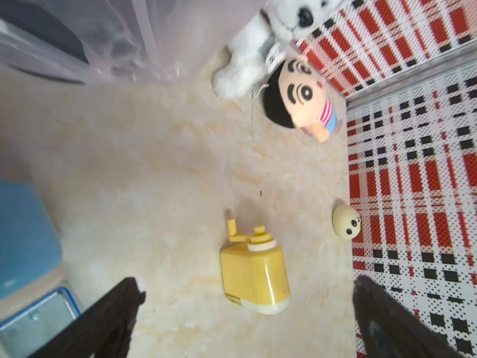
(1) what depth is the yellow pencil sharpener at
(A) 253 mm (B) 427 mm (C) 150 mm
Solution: A
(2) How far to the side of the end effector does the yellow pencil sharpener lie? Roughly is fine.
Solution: 10 mm to the right
